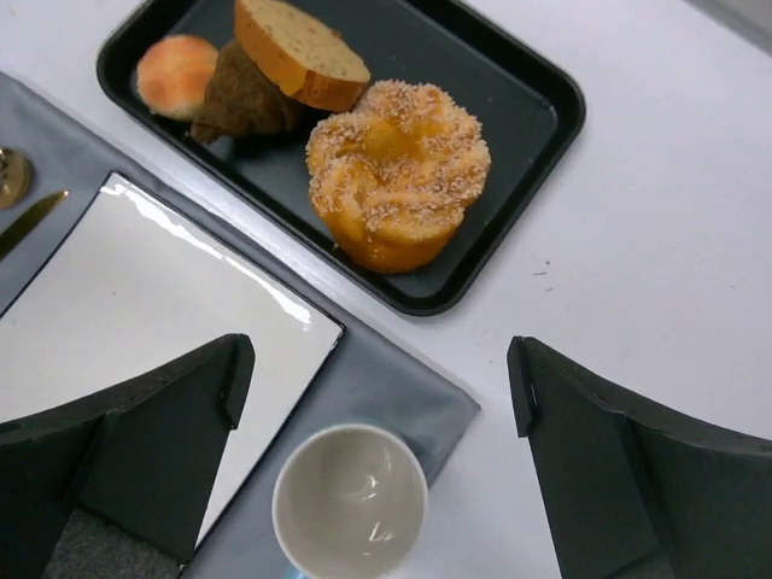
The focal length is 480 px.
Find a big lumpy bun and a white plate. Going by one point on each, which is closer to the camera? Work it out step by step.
Big lumpy bun: at (396, 176), depth ≈ 31.6 cm
White plate: at (134, 288), depth ≈ 34.8 cm
Comparison: 31.6 < 34.8
Closer: big lumpy bun
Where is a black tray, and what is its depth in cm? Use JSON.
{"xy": [507, 109], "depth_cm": 40.2}
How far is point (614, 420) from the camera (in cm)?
8.1
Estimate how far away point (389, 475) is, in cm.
33.5
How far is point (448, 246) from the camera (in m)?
0.379
